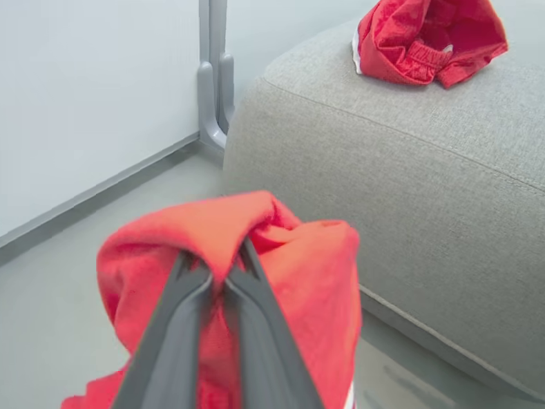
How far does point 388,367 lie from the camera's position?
1.754 ft

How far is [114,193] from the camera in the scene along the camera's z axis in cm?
70.6

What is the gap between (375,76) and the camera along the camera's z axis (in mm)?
425

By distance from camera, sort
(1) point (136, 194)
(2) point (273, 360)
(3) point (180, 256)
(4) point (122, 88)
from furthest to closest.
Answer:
(1) point (136, 194)
(4) point (122, 88)
(3) point (180, 256)
(2) point (273, 360)

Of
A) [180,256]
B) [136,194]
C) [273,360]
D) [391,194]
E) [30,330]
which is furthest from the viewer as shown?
[136,194]

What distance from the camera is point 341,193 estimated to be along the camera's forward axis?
16.79 inches

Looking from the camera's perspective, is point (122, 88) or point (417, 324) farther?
point (122, 88)

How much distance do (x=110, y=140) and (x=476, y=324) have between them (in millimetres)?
615

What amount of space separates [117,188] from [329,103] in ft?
1.708

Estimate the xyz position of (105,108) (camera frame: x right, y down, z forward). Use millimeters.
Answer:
(-291, -172, 548)

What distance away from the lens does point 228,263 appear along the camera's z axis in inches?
3.29

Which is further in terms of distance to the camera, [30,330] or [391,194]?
[30,330]

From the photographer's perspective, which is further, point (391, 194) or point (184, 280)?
point (391, 194)

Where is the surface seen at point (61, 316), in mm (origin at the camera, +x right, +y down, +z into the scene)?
(-341, 183, 488)

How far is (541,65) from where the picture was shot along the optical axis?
474mm

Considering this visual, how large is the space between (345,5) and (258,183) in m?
0.841

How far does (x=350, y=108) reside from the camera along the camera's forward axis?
1.355 ft

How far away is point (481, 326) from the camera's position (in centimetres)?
41.3

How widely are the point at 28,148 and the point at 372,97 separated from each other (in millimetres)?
496

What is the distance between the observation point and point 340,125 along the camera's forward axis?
1.352 ft

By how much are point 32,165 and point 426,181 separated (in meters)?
0.554

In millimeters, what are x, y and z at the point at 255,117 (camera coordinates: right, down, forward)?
(-23, -120, 465)

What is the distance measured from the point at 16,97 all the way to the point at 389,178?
0.502 m
